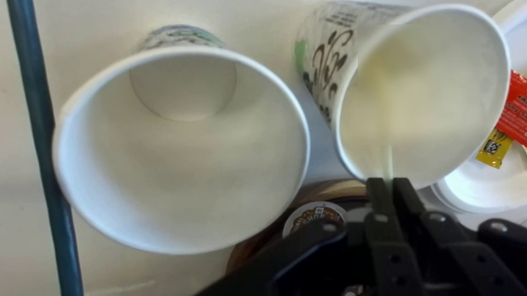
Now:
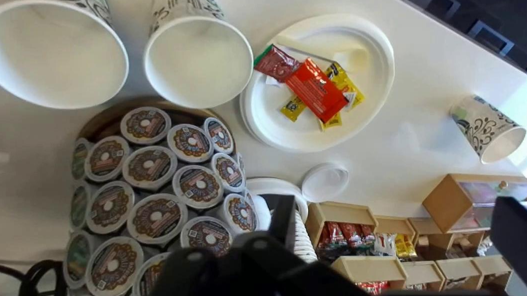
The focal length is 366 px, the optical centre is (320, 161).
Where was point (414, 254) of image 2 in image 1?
out of view
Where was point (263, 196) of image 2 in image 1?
hidden
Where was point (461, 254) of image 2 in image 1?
out of view
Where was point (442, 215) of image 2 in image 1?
out of view
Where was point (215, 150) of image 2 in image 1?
hidden
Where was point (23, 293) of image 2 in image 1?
out of view
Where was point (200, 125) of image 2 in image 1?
hidden
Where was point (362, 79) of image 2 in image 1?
out of view
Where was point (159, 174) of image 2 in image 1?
out of view
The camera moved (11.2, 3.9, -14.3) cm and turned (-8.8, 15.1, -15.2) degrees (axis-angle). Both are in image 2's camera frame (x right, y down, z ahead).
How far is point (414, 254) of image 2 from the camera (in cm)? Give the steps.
Match in image 1: out of view, so can't triangulate
Depth by eye ≈ 89.2 cm
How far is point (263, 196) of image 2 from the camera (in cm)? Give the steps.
Match in image 1: hidden, so can't triangulate
Depth by eye ≈ 61.3 cm
